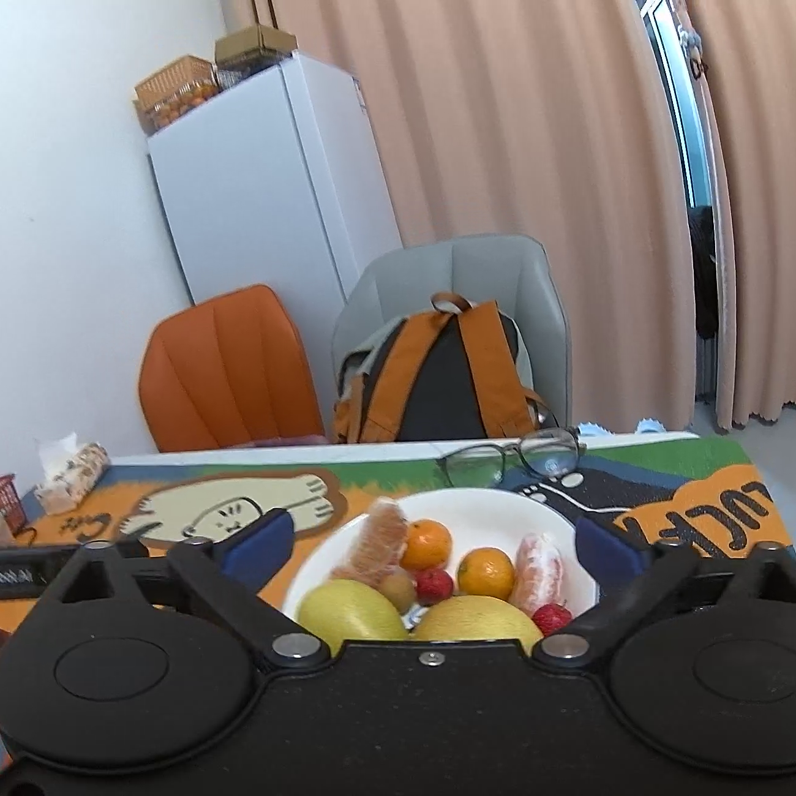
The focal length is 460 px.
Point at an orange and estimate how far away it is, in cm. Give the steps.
Location: (485, 573)
Edge pixels: (458, 567), (514, 576)
Apparent span = sqrt((514 - 458)^2 + (576 - 567)^2) = 57 px
True span ≈ 3.6 cm
Distance from the camera = focal length * true span / apparent span = 460 * 3.6 / 57 = 29.1 cm
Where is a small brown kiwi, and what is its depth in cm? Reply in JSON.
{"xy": [396, 587], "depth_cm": 29.1}
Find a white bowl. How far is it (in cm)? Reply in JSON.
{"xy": [481, 518], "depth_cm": 33.2}
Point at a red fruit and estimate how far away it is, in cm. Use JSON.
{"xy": [549, 617], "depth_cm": 22.4}
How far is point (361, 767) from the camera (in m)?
0.036
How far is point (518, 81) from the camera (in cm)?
110.6
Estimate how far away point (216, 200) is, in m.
1.016
